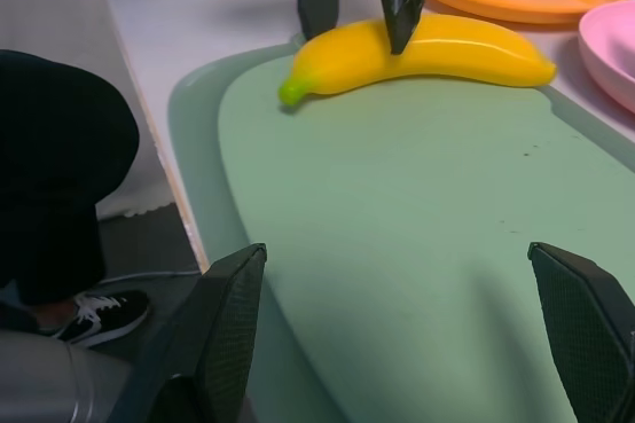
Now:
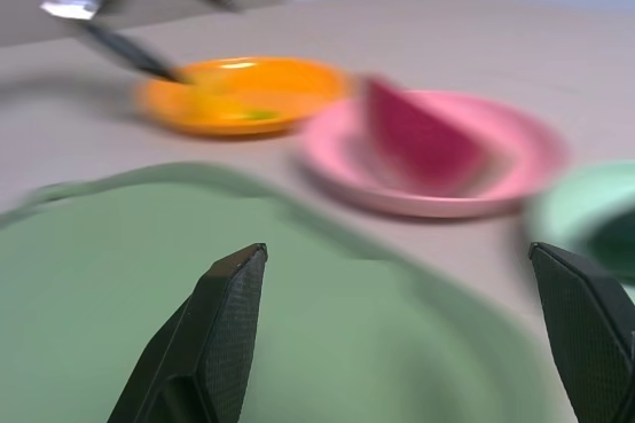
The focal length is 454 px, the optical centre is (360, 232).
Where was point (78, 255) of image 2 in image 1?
[344, 100]
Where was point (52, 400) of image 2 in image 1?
[330, 221]
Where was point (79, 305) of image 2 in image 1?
[348, 145]
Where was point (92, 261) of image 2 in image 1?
[356, 109]
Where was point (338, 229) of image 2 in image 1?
[611, 140]
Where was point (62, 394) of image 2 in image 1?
[338, 219]
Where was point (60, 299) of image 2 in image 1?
[330, 135]
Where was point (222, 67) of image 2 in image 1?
out of view
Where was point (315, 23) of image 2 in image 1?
out of view
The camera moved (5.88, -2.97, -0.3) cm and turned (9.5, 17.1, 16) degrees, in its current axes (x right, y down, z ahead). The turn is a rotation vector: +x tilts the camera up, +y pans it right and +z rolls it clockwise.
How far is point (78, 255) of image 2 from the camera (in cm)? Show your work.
In image 1: (344, 100)
Lens distortion: small
Without the rotation = (344, 100) rotated by (-9.5, -17.1, -16) degrees = (180, 201)
Shift in x = 180 - 78 = 102 px
Pixels from centre = 180 - 360 = -180 px
Depth = (focal length · move right - pixels from centre · move ahead) / shift = (454 · 5.88 - (-180) · (-0.3)) / 102 = (2669.52 - 54) / 102 = 2615.52 / 102 = 25.6 cm
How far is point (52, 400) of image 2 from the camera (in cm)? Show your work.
In image 1: (330, 221)
Lens distortion: small
Without the rotation = (330, 221) rotated by (-9.5, -17.1, -16) degrees = (196, 328)
Shift in x = 196 - 52 = 144 px
Pixels from centre = 196 - 360 = -164 px
Depth = (focal length · move right - pixels from centre · move ahead) / shift = (454 · 5.88 - (-164) · (-0.3)) / 144 = (2669.52 - 49.2) / 144 = 2620.32 / 144 = 18.2 cm
